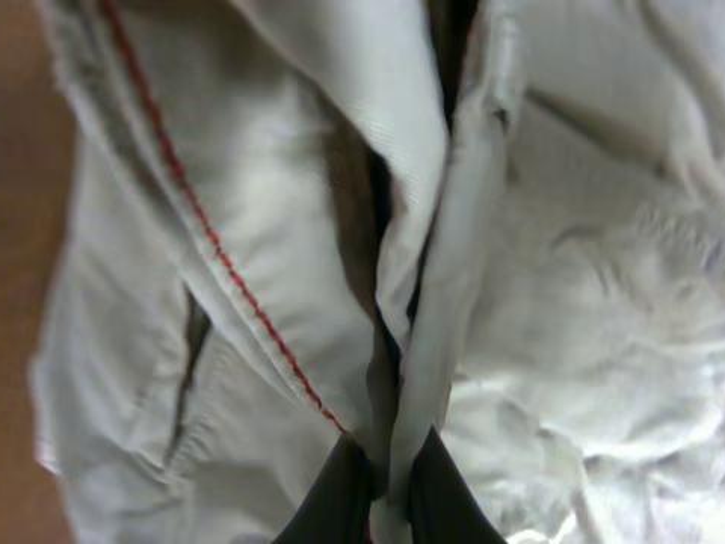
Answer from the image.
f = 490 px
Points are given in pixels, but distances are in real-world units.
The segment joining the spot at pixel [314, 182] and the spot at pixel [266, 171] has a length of 2.3 centimetres.
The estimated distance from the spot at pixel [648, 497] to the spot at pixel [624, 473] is 1.5 centimetres.
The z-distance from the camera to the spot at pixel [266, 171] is 21.8 centimetres.
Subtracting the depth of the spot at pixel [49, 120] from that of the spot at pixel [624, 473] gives -4.5 centimetres.
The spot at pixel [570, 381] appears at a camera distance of 22.6 centimetres.
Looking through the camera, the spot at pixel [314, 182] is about 21.3 centimetres away.
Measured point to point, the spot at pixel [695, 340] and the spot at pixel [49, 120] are 33.8 centimetres apart.
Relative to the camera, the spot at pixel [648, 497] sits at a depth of 21.7 centimetres.
